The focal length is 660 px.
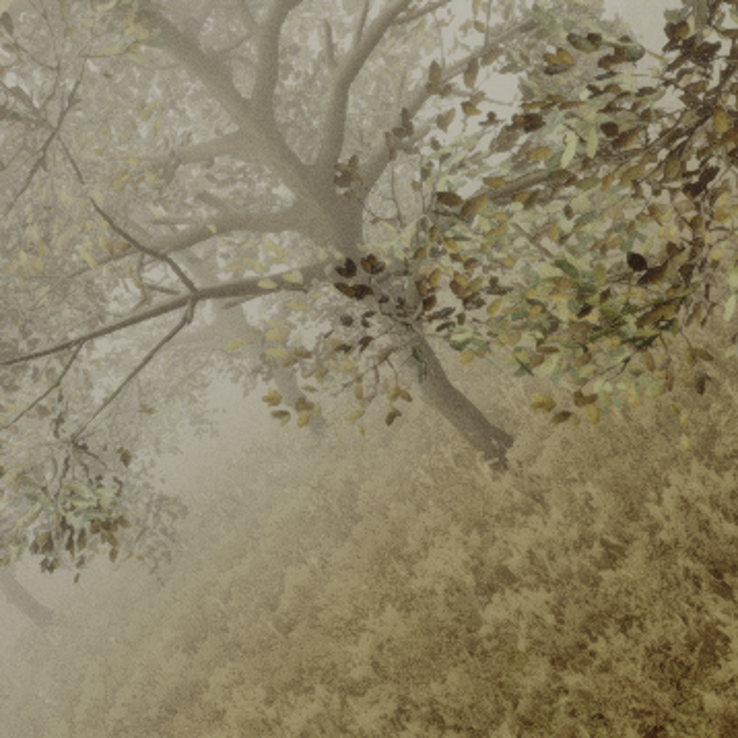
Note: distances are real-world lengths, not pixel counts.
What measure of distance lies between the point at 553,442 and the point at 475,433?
49.6 inches

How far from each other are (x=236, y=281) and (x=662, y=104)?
14057 mm

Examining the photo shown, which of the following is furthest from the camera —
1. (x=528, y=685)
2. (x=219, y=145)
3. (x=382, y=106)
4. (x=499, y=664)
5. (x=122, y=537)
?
(x=122, y=537)

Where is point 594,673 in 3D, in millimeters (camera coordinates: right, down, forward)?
(1314, 1748, 3819)

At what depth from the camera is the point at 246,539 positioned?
1189 cm

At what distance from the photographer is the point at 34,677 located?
13.9 metres

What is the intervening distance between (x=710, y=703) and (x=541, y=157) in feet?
9.84

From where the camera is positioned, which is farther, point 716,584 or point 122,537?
point 122,537

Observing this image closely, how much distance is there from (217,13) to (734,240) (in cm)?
871

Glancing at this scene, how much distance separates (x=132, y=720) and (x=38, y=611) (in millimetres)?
10653

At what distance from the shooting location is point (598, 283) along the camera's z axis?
143 inches

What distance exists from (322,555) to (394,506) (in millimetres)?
1755

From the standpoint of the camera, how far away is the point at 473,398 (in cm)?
908

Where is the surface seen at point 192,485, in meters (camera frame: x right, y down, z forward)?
(-4.88, 3.23, 19.02)

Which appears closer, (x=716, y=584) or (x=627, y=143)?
(x=627, y=143)

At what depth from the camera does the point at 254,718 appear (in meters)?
6.36

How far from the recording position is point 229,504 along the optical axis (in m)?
13.7

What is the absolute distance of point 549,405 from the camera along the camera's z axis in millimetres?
3399

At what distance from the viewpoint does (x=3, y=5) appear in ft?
12.7

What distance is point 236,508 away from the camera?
13.4 meters

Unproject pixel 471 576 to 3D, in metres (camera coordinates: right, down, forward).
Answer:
(0.84, 1.67, 5.38)

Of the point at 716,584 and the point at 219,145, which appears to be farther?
the point at 219,145

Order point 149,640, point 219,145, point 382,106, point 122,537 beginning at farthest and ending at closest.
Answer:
point 122,537, point 149,640, point 382,106, point 219,145
